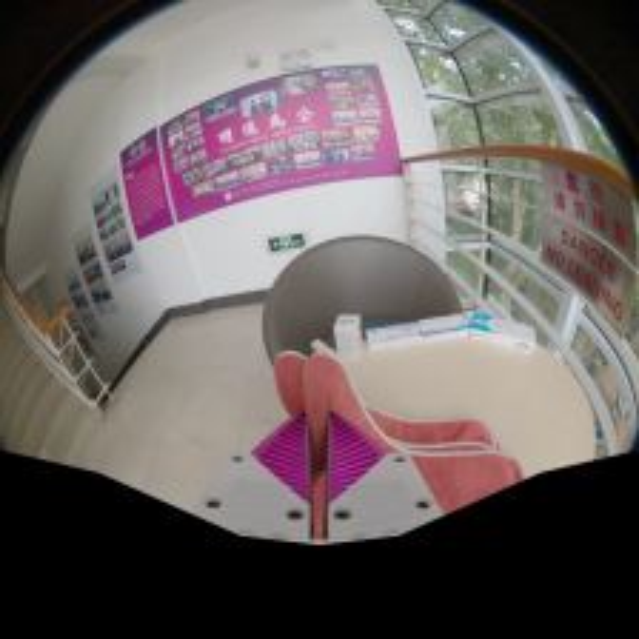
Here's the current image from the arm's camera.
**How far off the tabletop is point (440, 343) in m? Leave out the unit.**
0.000

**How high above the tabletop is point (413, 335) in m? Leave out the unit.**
0.016

